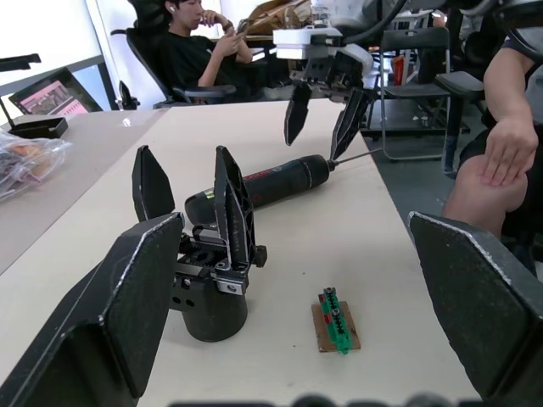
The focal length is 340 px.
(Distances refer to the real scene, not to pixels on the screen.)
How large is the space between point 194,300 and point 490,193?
2.506 ft

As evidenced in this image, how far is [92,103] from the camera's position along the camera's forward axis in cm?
105.8

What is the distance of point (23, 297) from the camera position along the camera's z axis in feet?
0.941

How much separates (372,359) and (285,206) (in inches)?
7.64

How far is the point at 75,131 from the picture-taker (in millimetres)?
673

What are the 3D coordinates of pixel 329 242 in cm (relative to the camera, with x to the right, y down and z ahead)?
(5.3, 4.1, 32.1)

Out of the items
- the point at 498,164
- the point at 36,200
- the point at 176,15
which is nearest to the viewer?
the point at 36,200

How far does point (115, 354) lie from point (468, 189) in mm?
859

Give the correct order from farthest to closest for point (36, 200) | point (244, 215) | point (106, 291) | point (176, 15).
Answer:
point (176, 15), point (36, 200), point (244, 215), point (106, 291)

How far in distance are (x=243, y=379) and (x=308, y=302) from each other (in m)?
0.076

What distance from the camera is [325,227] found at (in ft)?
1.117

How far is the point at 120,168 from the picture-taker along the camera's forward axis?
0.506 m

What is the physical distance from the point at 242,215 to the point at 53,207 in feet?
1.142

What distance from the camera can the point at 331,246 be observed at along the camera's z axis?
0.316 meters

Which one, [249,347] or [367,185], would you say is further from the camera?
[367,185]

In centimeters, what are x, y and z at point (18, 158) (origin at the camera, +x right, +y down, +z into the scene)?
(-35.7, -5.5, 46.0)

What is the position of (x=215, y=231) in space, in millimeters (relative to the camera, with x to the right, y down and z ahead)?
(-41, 23, 237)

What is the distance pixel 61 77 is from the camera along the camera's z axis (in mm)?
981

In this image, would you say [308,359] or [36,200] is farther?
[36,200]

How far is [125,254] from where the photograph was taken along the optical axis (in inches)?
2.69

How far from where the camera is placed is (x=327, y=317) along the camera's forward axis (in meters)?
0.234

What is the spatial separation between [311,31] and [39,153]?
0.420 metres
